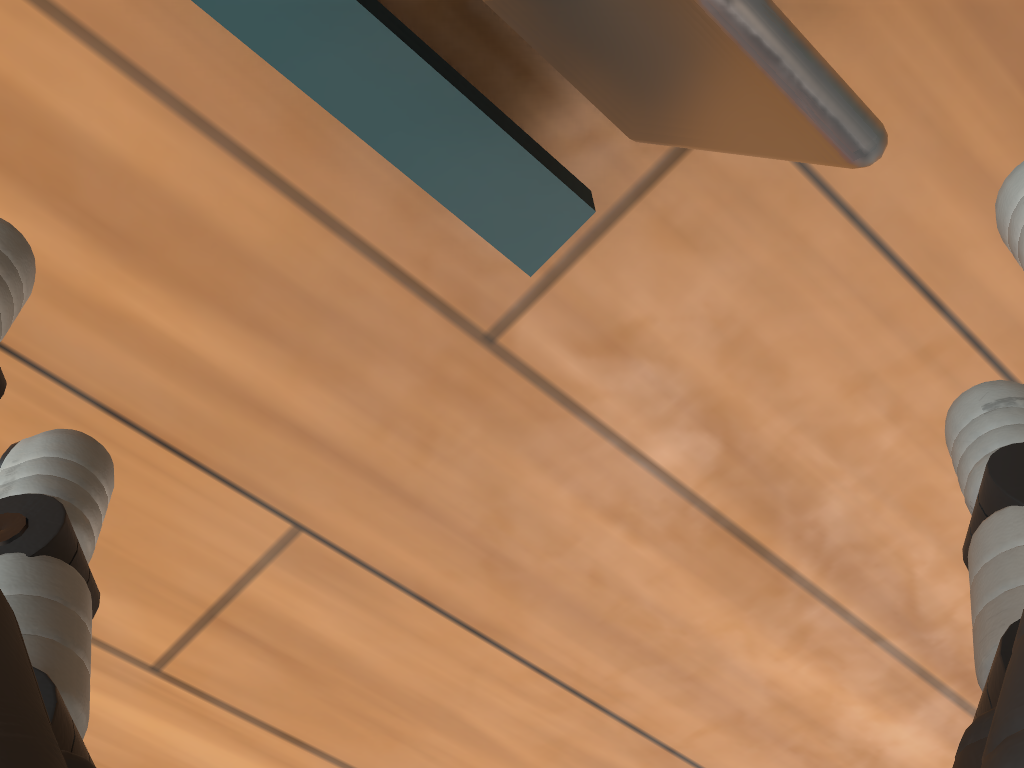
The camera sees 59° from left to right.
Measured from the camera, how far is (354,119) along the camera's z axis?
0.733 feet

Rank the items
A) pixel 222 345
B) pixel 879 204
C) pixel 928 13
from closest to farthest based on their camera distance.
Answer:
pixel 928 13, pixel 879 204, pixel 222 345

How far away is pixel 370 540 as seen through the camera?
1.172ft

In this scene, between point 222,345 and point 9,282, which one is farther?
point 222,345

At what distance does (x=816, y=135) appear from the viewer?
0.445 ft

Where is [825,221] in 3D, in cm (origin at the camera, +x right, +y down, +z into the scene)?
(9.9, -5.1, 28.7)

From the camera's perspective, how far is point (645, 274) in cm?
29.7

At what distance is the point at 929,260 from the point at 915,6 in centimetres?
8.0

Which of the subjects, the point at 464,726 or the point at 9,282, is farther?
the point at 464,726

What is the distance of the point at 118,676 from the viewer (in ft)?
1.31

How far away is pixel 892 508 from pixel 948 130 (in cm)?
14.7

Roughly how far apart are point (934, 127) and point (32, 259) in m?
0.25

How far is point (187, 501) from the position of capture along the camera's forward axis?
346 mm

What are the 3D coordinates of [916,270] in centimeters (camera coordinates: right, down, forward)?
(13.1, -3.7, 29.7)

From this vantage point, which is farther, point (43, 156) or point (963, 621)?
point (963, 621)

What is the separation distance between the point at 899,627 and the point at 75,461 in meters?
0.35

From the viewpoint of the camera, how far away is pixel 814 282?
0.980 feet

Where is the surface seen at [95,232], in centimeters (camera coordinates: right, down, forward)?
(-13.1, -4.8, 28.7)

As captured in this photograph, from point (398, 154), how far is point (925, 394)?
0.21 m

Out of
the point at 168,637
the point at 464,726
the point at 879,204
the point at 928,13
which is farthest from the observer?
the point at 464,726

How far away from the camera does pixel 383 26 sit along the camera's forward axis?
0.21 metres

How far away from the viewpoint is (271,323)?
0.30 metres

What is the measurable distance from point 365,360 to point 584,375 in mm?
76
